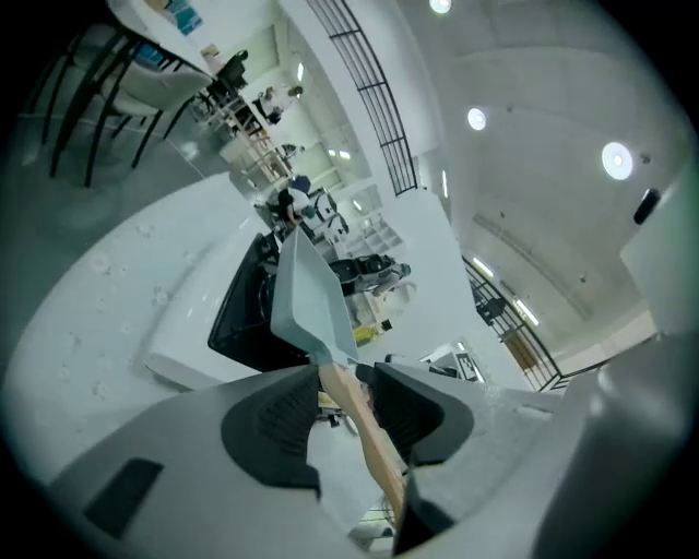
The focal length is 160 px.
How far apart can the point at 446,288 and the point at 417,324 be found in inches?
29.63

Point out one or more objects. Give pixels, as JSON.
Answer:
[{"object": "pan", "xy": [306, 296]}, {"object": "handle", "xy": [366, 437]}]

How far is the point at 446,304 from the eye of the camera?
2.25 m

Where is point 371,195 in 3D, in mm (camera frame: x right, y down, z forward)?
(630, -2189, 4032)

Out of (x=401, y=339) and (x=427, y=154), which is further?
(x=427, y=154)

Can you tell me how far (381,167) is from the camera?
3572 mm

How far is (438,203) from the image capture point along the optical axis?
3.44 metres

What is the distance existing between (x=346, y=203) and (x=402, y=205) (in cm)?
142.2

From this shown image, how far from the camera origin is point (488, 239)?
4.24 m

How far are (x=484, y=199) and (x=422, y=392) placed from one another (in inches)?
235.56

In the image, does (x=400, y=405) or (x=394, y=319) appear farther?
(x=394, y=319)

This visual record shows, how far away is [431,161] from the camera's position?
147.51 inches

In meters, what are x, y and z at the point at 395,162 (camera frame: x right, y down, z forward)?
(1.217, -2.977, 3.586)

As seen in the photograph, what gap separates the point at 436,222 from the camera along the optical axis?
3.13 metres

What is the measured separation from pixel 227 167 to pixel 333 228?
7.097 feet

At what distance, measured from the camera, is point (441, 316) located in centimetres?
218.4

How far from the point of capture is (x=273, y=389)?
0.208ft

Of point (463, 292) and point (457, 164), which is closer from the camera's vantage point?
point (463, 292)
